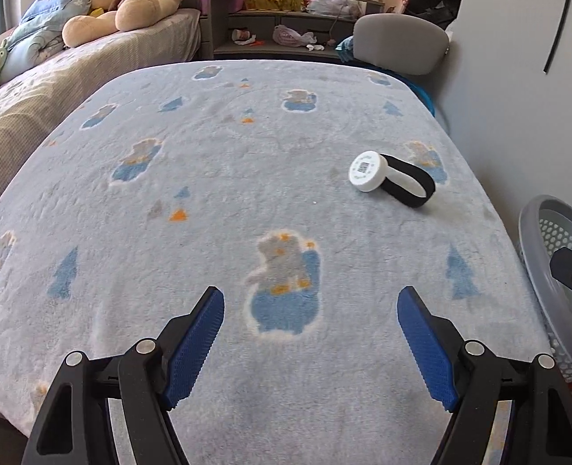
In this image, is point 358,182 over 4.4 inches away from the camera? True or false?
True
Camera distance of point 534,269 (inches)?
Point 534,269 appears at a camera distance of 7 inches.
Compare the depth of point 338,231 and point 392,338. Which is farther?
Between point 338,231 and point 392,338, the more distant from the lens is point 338,231.
